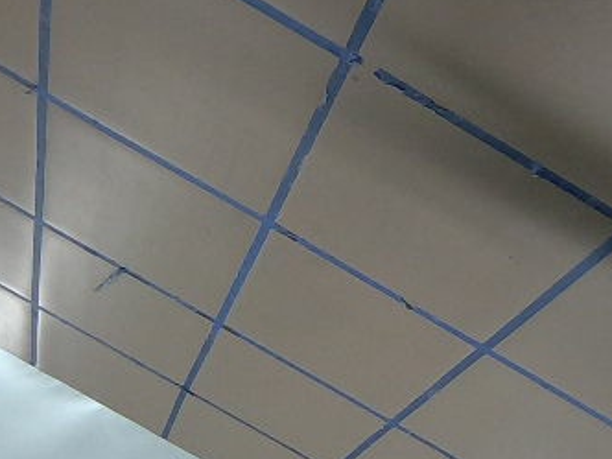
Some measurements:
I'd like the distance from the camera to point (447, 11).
About 55 centimeters.
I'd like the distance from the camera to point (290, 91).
About 67 centimeters.
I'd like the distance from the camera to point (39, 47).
About 76 centimeters.
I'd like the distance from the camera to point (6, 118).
About 87 centimeters.
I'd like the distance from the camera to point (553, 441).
About 89 centimeters.
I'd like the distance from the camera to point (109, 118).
About 80 centimeters.
